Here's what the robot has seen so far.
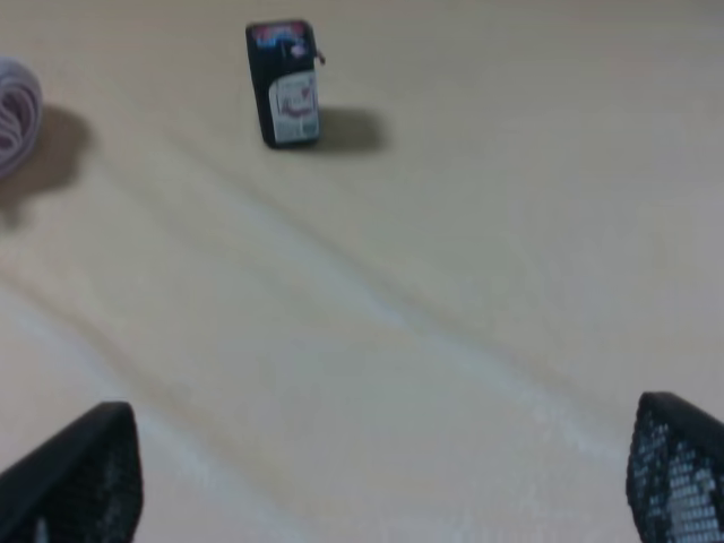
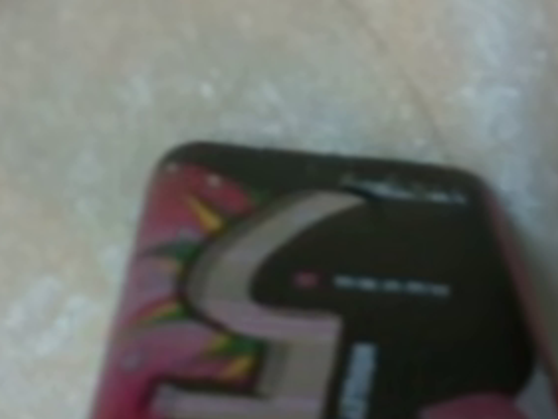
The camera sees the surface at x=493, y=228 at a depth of 0.130 m.
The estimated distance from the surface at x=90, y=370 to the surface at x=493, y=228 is 0.059 m.
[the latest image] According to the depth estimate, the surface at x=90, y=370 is 0.158 m from the camera.
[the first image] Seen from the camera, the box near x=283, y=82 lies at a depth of 0.450 m.
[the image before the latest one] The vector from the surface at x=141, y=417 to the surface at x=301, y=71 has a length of 0.235 m.
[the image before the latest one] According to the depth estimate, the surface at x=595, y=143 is 0.500 m from the camera.
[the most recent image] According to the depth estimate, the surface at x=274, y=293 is 0.110 m from the camera.
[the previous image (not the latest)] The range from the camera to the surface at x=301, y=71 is 0.447 m.
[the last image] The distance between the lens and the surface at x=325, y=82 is 0.142 m.
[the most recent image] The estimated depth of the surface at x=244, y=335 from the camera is 0.103 m.
